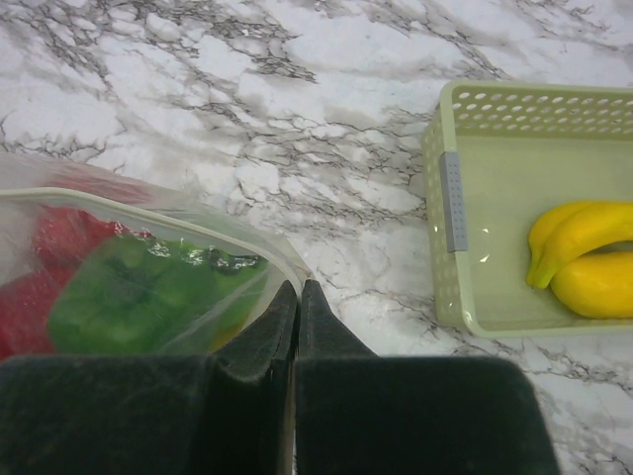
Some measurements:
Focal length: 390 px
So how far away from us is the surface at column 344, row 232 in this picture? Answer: Maybe 37.2 cm.
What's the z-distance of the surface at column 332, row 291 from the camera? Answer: About 35.9 cm.
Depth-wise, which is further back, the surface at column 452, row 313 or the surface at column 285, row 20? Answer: The surface at column 285, row 20 is further away.
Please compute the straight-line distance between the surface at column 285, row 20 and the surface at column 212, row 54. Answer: About 8.8 cm apart.
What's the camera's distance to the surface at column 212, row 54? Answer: 39.3 cm from the camera.
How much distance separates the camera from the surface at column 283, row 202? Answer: About 37.1 cm from the camera.
